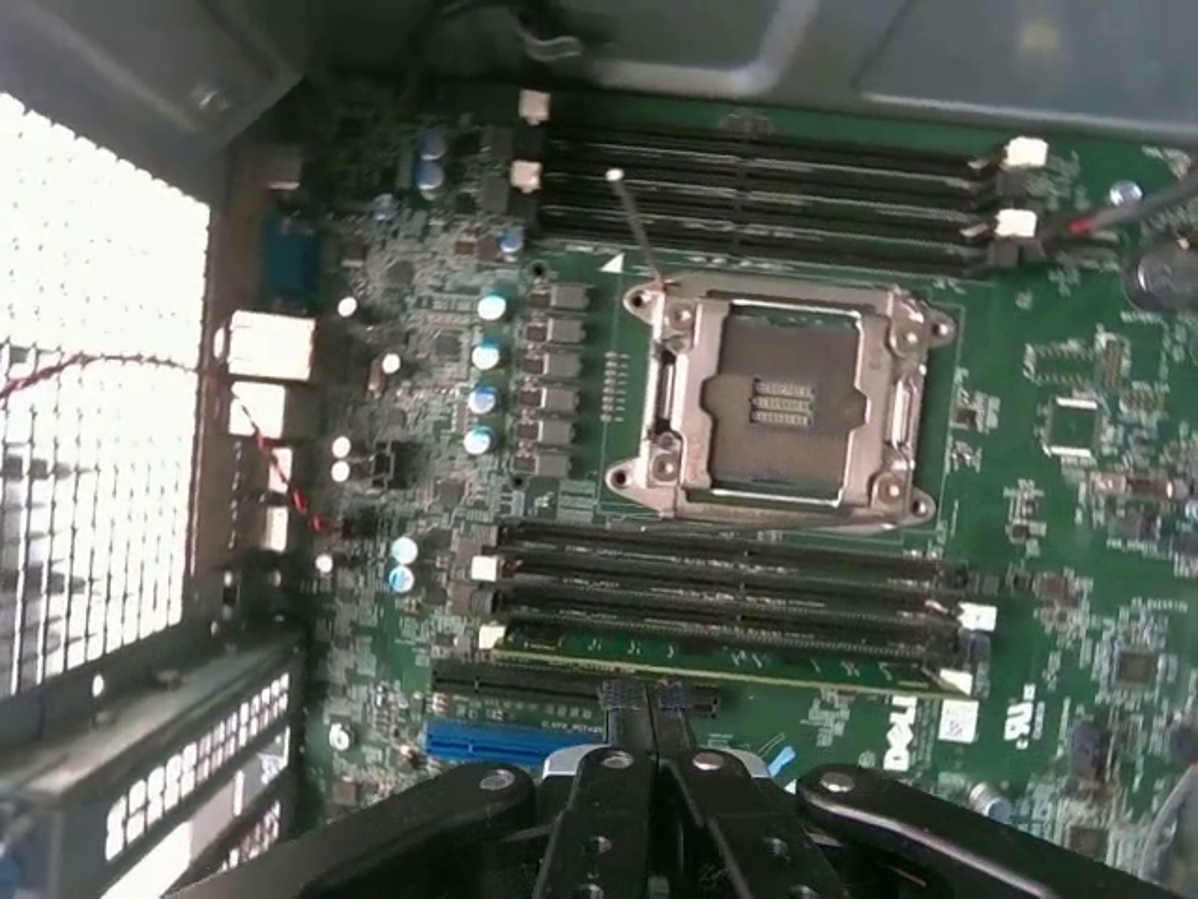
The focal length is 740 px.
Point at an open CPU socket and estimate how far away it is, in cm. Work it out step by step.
Position in the image: (787, 401)
Edges: (645, 392), (918, 416)
Size in pixels = √((918 - 645)² + (416 - 392)²) = 274 px
Physical size ≈ 8.5 cm
Depth = focal length · physical size / size in pixels = 740 · 8.5 / 274 = 23.0 cm
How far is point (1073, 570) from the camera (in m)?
0.233
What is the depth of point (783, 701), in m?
0.237
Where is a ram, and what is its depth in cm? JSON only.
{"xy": [749, 660], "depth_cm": 23.6}
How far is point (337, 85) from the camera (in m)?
0.232
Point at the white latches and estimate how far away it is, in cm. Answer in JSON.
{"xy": [491, 639], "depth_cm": 21.7}
